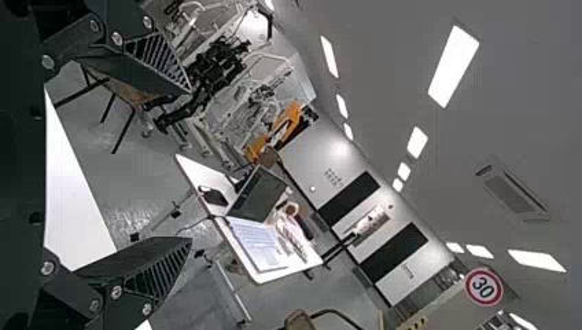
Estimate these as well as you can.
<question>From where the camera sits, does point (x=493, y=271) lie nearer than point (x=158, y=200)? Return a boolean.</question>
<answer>false</answer>
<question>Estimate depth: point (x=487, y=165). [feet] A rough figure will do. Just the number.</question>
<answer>12</answer>
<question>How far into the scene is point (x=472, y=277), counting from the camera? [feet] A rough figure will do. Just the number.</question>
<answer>13</answer>
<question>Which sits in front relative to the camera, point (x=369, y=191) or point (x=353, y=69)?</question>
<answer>point (x=353, y=69)</answer>
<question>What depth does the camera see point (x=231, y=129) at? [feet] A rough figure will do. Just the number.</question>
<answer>18</answer>
